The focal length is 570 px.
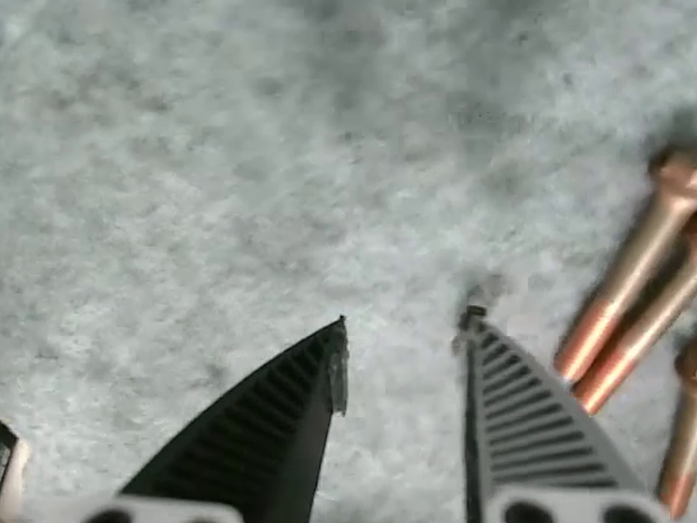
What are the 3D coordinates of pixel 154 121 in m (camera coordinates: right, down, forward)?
(-0.050, -0.036, 0.148)

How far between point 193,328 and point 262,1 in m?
0.095

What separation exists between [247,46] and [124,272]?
74 mm

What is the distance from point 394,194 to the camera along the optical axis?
0.154m

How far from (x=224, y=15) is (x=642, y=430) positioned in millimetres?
176

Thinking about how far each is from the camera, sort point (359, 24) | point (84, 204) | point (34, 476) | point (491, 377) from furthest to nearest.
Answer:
point (34, 476) → point (84, 204) → point (359, 24) → point (491, 377)

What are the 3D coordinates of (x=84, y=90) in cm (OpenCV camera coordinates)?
(-6.6, -4.3, 14.6)

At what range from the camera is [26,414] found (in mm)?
194

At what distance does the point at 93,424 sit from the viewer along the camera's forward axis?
0.636 ft

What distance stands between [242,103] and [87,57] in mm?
39

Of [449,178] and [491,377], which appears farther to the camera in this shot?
[449,178]

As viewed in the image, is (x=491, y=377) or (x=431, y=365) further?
(x=431, y=365)

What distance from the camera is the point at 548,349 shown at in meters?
0.174

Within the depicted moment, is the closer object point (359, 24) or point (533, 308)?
point (359, 24)

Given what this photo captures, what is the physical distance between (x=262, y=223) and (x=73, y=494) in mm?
129

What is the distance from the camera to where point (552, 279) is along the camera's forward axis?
0.164m

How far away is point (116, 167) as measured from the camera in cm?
15.4

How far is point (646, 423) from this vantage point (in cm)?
18.5

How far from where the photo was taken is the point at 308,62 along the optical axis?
0.461 feet

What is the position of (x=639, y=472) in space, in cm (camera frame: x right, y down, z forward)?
(9.9, 7.2, 19.4)

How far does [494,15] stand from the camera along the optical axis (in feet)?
0.443

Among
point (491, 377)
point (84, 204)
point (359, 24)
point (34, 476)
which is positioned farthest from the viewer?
point (34, 476)

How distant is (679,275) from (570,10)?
0.078 metres
